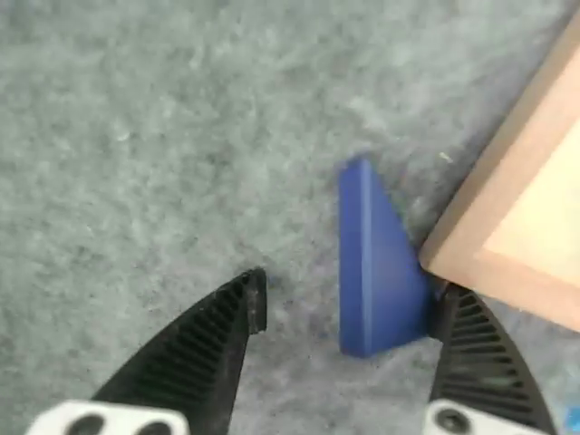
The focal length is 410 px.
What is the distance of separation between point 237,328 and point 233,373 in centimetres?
1.1

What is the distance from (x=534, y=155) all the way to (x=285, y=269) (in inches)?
2.78

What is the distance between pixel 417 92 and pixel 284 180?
0.039 meters

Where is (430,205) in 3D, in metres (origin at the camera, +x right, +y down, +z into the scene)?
(0.040, -0.002, 0.113)

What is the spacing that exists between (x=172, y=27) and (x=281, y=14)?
0.024m

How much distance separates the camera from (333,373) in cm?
14.3

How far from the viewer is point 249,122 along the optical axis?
0.102 m

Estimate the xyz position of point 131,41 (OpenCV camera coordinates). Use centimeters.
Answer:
(-3.4, -3.8, 9.3)

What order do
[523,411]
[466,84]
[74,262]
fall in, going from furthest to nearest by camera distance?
[74,262] > [466,84] > [523,411]

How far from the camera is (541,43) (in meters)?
0.094

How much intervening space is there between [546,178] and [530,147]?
16 millimetres

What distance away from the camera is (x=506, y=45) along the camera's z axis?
0.310 feet

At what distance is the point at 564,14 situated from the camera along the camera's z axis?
0.092 metres

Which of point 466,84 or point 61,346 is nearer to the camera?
point 466,84

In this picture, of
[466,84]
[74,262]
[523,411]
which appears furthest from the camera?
[74,262]

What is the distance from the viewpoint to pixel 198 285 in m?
0.124

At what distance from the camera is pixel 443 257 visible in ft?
0.365

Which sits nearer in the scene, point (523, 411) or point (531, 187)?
point (523, 411)

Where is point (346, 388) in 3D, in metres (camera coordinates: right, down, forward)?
(0.022, 0.062, 0.146)

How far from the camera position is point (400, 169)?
108 mm

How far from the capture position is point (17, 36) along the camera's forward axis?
91 millimetres

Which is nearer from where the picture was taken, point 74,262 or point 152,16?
point 152,16

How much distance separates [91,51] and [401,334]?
10.9 cm
